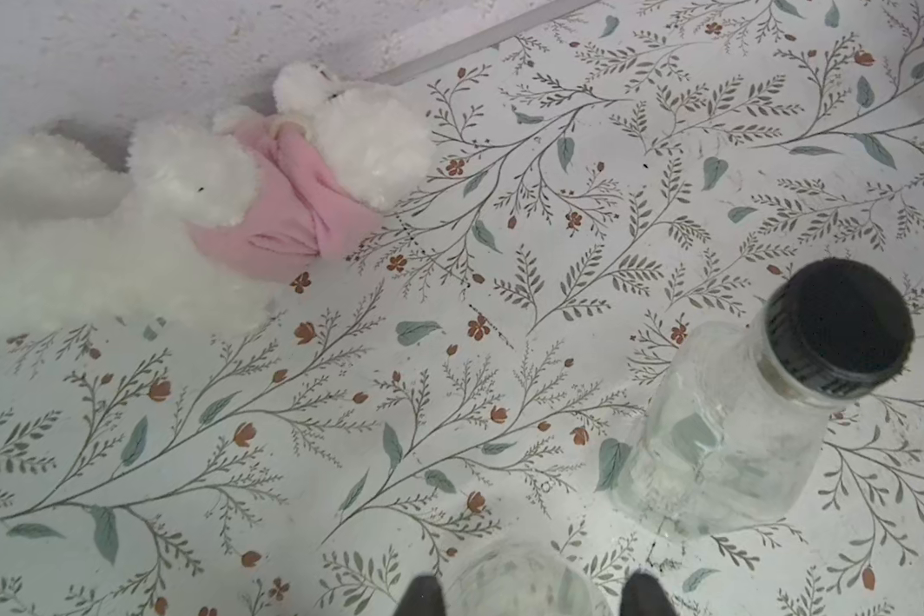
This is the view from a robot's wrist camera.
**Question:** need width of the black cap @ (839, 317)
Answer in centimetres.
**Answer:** I'd say 3.0 cm.

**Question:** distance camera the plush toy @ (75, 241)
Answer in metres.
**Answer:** It's 0.330 m away.

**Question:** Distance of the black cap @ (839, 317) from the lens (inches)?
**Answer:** Depth: 5.1 in.

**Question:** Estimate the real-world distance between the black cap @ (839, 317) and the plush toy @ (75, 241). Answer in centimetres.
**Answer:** About 38.7 cm.

